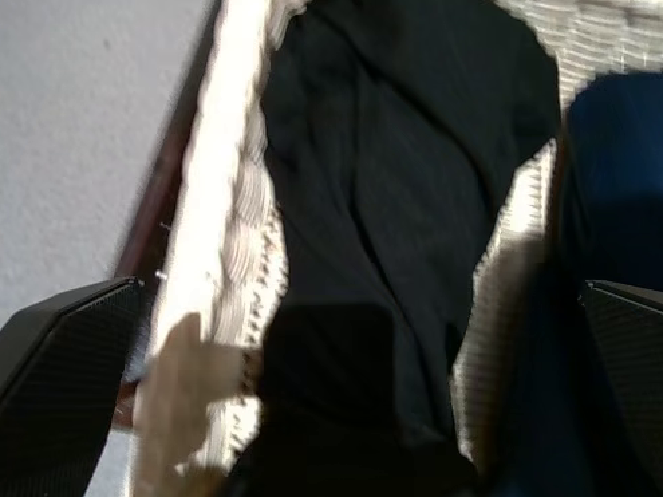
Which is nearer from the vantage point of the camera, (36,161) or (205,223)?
(205,223)

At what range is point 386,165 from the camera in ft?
0.623

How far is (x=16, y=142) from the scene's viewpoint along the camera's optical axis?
0.614m

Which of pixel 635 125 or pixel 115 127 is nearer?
pixel 635 125

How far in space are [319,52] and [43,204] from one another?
1.652 ft

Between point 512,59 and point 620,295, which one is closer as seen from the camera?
point 620,295

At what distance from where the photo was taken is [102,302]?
95mm

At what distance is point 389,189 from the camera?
188 mm

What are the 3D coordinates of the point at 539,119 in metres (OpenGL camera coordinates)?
(0.089, 0.055, -0.229)

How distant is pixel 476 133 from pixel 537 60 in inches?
2.21

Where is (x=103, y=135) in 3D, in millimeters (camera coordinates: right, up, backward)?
(-275, 136, -619)

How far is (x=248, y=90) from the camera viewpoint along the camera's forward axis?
178 mm

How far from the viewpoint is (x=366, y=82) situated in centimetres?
19.9

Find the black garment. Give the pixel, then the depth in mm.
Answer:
(399, 174), 189 mm

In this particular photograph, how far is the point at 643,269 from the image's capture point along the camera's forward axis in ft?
0.691

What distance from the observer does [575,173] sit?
24.7 cm

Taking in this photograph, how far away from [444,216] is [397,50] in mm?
65

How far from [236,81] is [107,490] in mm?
471
